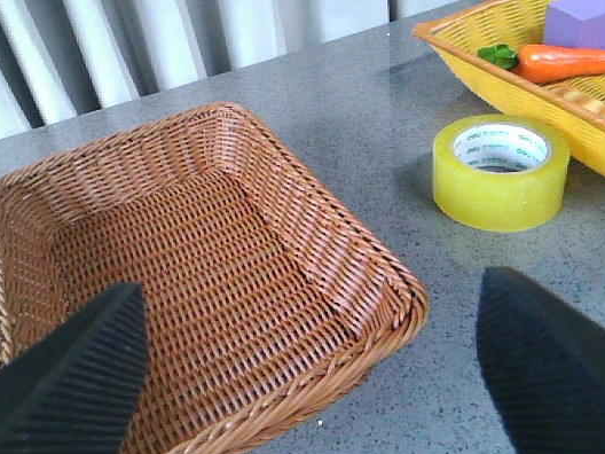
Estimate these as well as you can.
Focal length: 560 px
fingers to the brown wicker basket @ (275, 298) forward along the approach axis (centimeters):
25
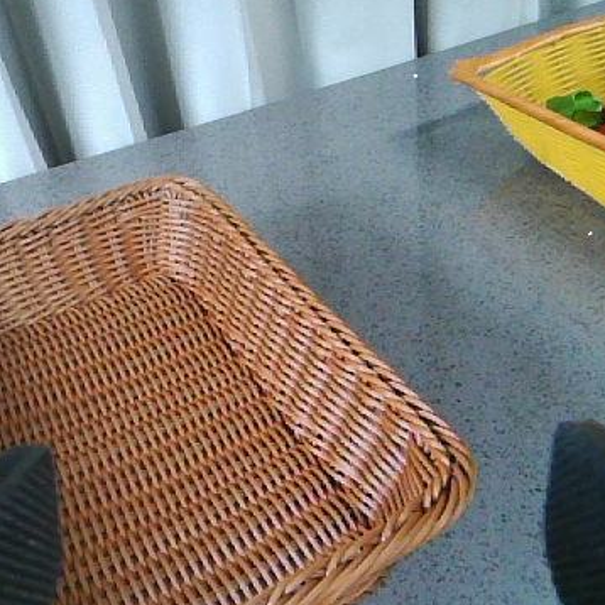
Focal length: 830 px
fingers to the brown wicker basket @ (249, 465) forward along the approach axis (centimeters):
25
